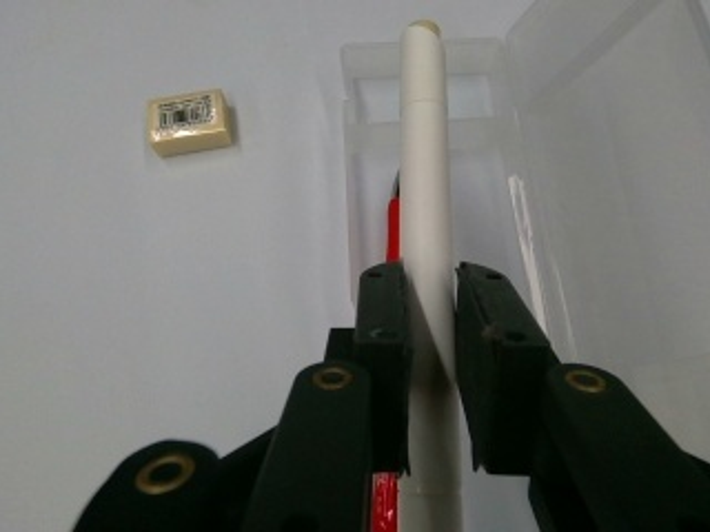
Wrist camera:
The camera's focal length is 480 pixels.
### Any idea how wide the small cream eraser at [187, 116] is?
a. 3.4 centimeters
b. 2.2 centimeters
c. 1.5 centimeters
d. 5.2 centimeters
a. 3.4 centimeters

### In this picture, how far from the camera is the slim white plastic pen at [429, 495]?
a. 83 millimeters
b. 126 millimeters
a. 83 millimeters

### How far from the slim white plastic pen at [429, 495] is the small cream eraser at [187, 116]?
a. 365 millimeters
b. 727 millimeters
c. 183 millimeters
c. 183 millimeters

